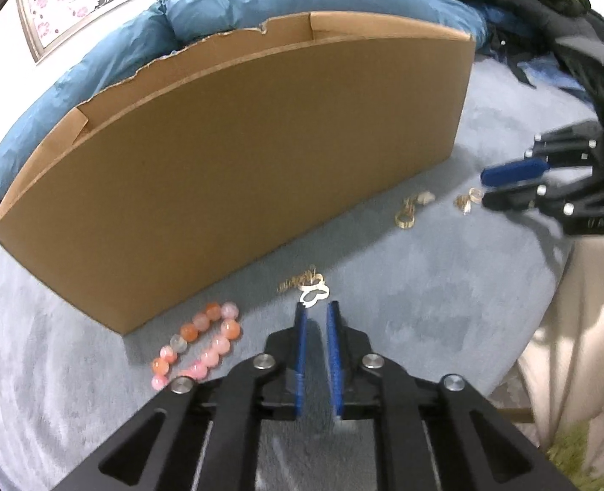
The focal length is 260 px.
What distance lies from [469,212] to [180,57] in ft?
1.016

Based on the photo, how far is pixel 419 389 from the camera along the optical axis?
0.067m

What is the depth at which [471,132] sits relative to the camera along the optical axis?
22.7 centimetres

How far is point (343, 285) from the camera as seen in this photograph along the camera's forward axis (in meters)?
0.141

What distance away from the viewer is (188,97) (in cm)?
7.3

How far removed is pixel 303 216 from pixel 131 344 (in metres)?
0.137

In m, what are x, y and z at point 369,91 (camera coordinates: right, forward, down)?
(0.032, 0.109, -0.075)

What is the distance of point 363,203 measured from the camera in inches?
6.87

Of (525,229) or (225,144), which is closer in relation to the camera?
(225,144)

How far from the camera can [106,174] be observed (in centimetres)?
7.4

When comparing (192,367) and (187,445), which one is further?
(192,367)

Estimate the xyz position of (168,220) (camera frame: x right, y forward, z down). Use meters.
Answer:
(-0.059, 0.105, -0.011)

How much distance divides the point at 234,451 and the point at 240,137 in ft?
0.337

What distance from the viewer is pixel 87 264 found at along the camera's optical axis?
0.092m

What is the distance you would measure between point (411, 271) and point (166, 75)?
11.63 inches

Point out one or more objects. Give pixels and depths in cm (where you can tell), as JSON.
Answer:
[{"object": "gold chain", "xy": [311, 290]}, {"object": "cardboard box", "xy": [244, 149], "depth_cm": 10.1}, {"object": "beige cloth", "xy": [589, 345]}]

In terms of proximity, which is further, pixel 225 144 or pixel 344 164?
pixel 344 164

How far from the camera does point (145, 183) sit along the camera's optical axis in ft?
0.286
